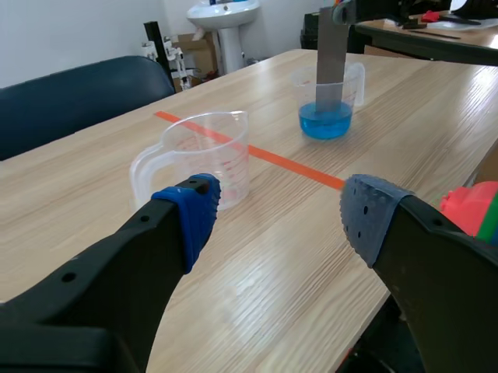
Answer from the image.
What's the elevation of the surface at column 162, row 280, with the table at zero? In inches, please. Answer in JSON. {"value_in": 5.4}
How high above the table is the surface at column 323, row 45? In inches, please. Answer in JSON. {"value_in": 5.0}
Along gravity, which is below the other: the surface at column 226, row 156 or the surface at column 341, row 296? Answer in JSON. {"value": "surface at column 341, row 296"}
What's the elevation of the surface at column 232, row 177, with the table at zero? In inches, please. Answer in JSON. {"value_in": 1.7}
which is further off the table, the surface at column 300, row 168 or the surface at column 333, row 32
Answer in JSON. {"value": "surface at column 333, row 32"}
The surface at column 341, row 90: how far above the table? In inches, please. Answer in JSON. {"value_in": 3.0}
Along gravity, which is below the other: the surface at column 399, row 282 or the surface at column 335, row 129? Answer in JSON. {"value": "surface at column 335, row 129"}
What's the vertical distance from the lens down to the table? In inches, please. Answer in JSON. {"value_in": 8.6}
